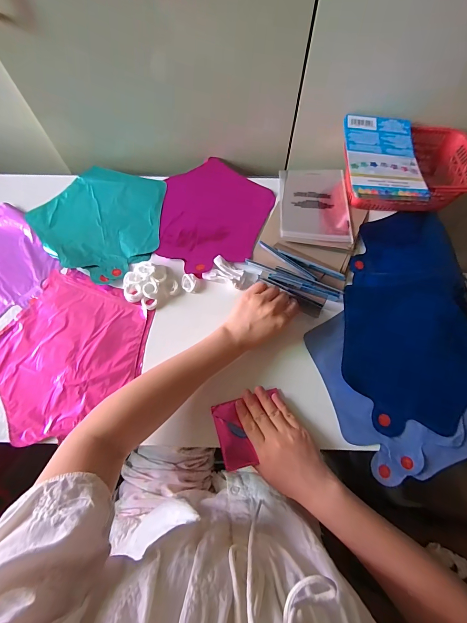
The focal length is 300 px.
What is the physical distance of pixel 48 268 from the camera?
20.74 inches

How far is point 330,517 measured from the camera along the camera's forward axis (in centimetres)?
34.2

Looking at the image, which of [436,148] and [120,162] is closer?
[436,148]

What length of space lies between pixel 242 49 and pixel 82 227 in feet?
1.482

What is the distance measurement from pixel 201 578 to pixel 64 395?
0.313 meters

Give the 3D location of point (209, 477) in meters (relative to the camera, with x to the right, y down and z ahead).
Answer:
(-0.045, 0.311, 0.570)

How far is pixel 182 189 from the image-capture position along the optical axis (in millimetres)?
593

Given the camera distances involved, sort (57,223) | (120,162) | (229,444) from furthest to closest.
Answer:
1. (120,162)
2. (57,223)
3. (229,444)

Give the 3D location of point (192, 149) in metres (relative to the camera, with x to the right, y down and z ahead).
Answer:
(-0.111, -0.435, 0.817)

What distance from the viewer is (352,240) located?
1.730 ft

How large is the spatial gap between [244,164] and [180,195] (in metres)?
0.167

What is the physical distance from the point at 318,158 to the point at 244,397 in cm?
54.2

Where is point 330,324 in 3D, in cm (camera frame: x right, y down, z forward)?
(15.2, 2.1, 48.1)

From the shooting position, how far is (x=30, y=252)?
53.7 centimetres

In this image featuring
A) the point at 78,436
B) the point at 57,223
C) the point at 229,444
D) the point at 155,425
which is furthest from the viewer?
the point at 57,223

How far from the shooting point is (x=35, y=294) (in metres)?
0.508

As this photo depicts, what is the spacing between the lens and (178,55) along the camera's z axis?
69.5 centimetres

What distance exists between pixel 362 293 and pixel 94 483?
44.5 centimetres

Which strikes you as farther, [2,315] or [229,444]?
[2,315]

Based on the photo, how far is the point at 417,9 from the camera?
0.491m

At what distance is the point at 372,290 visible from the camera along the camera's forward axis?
502 millimetres

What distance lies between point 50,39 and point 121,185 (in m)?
0.258
